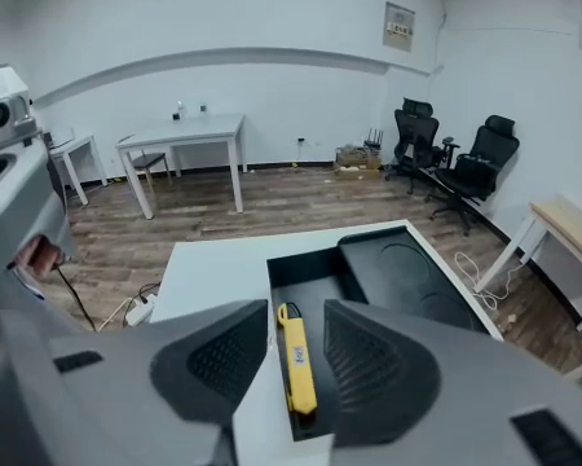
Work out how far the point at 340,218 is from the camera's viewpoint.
177.0 cm

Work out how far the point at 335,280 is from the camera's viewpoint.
34.3 cm

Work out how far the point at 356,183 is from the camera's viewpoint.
226.8 cm

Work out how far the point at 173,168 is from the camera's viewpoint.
223.6 cm

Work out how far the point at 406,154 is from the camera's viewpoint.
201.8 cm

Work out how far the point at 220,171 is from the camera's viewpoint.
238.7 cm

